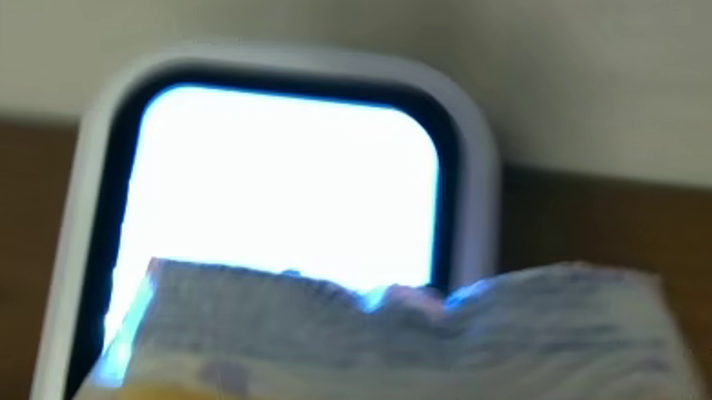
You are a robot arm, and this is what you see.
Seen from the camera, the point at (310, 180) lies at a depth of 12 cm.
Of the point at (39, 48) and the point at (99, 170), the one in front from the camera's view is the point at (99, 170).
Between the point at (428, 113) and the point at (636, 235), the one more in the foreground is the point at (428, 113).
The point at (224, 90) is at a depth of 13 cm.
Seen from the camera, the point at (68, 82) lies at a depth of 21 cm.
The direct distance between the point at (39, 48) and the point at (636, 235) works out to 23 cm.
